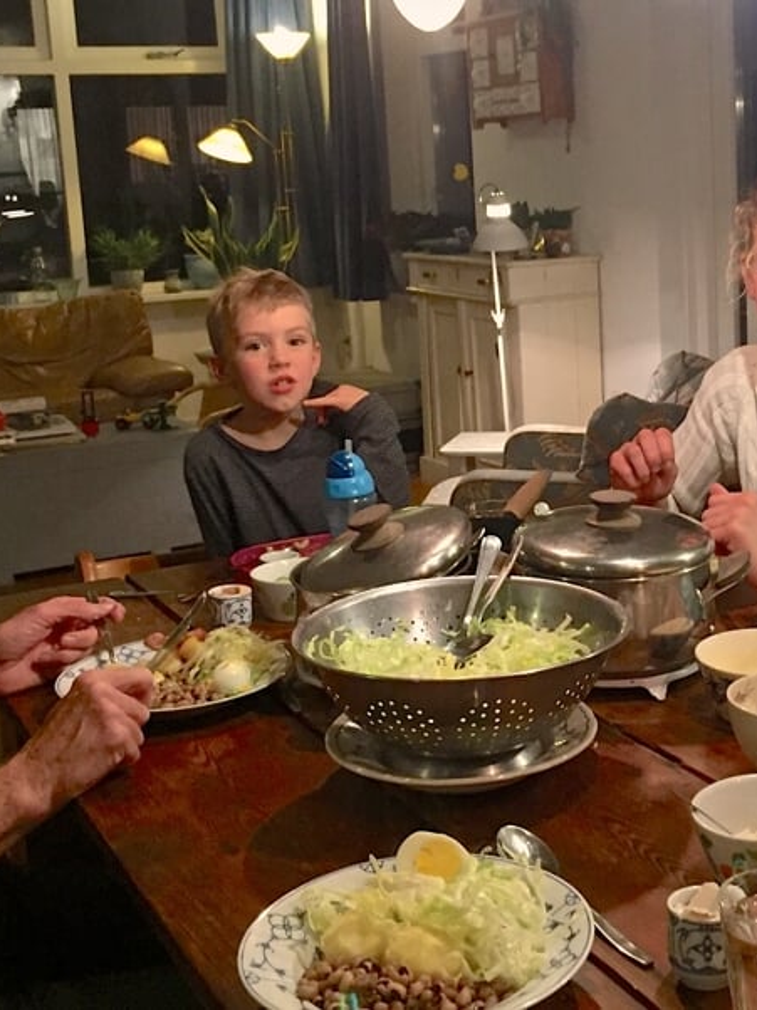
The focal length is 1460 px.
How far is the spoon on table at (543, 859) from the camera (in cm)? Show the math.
Opposite edges: (497, 832), (653, 960)
Real span ≈ 17.7 cm
Span in pixels = sqrt((653 - 497)^2 + (960 - 832)^2) = 202 px
Distance = focal length * real span / span in pixels = 1460 * 17.7 / 202 = 127.9 cm
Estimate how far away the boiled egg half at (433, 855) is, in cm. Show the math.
Opposite edges: (397, 849), (471, 861)
Real span ≈ 6.2 cm
Span in pixels = sqrt((471 - 397)^2 + (861 - 849)^2) = 75 px
Distance = focal length * real span / span in pixels = 1460 * 6.2 / 75 = 120.7 cm
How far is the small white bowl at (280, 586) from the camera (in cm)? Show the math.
Opposite edges: (277, 560), (277, 622)
Real span ≈ 8.7 cm
Span in pixels = 622 - 560 = 62 px
Distance = focal length * real span / span in pixels = 1460 * 8.7 / 62 = 204.9 cm
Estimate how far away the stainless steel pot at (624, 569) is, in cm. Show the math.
Opposite edges: (554, 510), (676, 670)
Real span ≈ 23.1 cm
Span in pixels = sqrt((676 - 554)^2 + (670 - 510)^2) = 201 px
Distance = focal length * real span / span in pixels = 1460 * 23.1 / 201 = 167.8 cm
